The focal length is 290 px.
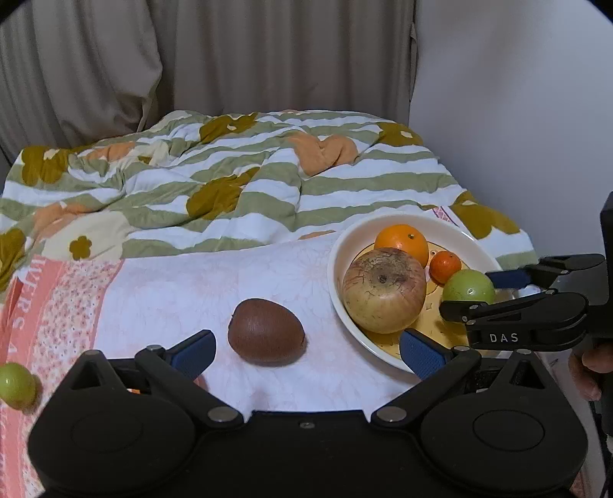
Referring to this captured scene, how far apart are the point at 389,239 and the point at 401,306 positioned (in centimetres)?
8.6

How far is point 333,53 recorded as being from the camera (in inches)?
40.53

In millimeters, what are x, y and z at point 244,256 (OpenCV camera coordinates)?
(-75, -12, 337)

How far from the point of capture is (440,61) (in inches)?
32.44

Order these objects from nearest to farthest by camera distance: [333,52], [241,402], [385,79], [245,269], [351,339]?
1. [241,402]
2. [351,339]
3. [245,269]
4. [333,52]
5. [385,79]

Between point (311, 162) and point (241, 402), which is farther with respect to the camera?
point (311, 162)

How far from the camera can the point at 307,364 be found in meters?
0.242

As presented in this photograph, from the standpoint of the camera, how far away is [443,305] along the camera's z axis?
23.2 centimetres

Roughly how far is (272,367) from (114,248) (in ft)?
1.859

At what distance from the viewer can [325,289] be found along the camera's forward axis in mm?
294

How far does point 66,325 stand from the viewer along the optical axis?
9.62 inches

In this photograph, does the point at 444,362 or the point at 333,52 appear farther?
the point at 333,52

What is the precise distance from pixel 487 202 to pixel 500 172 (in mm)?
127

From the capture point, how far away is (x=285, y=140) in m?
0.827

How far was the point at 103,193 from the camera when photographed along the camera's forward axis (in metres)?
0.691

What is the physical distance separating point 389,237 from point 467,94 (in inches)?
35.87

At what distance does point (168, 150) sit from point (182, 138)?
0.076 metres

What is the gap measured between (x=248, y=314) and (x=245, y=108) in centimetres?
127.1

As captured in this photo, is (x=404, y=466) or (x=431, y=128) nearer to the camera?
(x=404, y=466)

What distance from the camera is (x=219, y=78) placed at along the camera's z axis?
1053mm

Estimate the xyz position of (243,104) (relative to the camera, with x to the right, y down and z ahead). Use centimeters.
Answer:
(-30.1, -77.0, 117.5)

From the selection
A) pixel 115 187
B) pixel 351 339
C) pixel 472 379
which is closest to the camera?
pixel 472 379

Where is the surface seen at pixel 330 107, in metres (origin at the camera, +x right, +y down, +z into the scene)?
(0.118, -0.791, 1.261)
